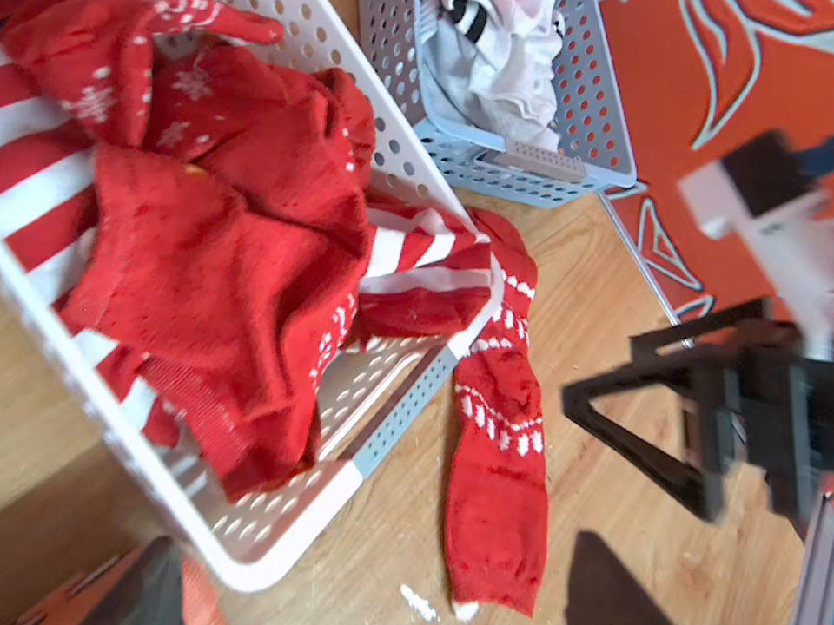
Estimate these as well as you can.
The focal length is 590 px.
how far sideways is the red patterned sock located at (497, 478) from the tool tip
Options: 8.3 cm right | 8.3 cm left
8.3 cm right

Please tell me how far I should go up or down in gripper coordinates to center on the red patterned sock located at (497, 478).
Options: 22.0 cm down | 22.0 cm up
22.0 cm down

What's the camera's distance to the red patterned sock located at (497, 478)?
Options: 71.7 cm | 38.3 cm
38.3 cm

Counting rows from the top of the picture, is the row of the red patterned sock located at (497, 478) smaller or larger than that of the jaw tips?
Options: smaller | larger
smaller

